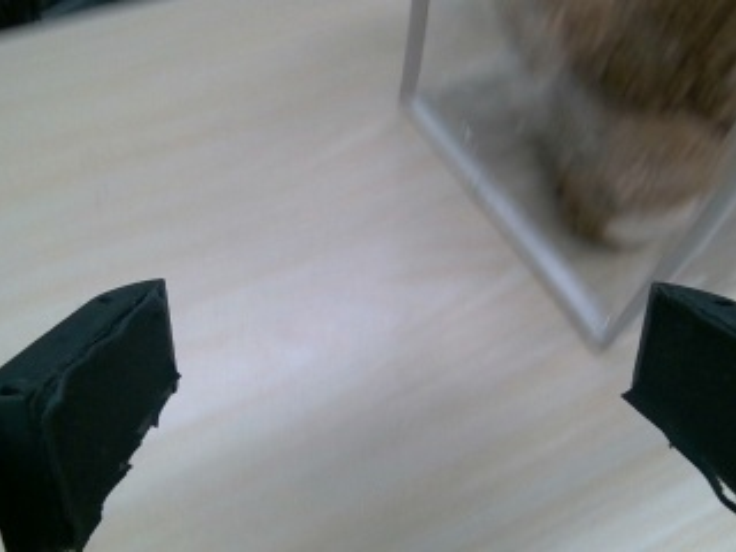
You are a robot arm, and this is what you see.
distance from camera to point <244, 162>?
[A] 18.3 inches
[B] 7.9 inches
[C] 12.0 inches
C
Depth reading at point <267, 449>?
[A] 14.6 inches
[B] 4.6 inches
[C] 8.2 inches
C
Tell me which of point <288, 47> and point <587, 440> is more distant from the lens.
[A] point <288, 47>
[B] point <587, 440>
A
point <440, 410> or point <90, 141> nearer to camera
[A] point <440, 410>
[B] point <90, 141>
A
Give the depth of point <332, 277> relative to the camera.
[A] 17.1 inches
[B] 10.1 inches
B
